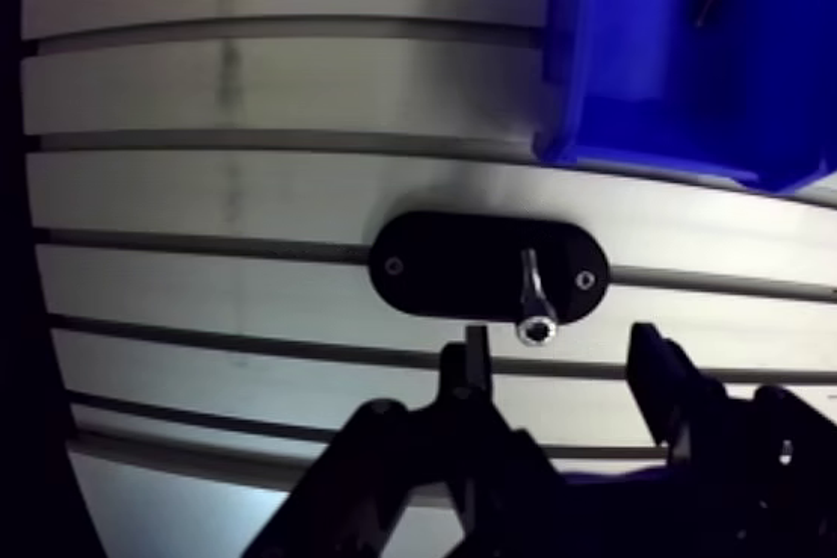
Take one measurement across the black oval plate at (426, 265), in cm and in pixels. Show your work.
Physical size ≈ 10.5 cm
Opposite edges: (369, 259), (610, 277)
Size in the image = √((610 - 369)² + (277 - 259)²) = 242 px
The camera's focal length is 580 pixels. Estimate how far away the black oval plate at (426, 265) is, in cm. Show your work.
Depth = focal length · physical size / size in the image = 580 · 10.5 / 242 = 25.2 cm
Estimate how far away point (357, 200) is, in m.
0.246
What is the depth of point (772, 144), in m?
0.200
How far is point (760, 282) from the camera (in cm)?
26.5
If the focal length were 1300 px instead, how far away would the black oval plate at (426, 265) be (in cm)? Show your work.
Depth = focal length · physical size / size in the image = 1300 · 10.5 / 242 = 56.4 cm
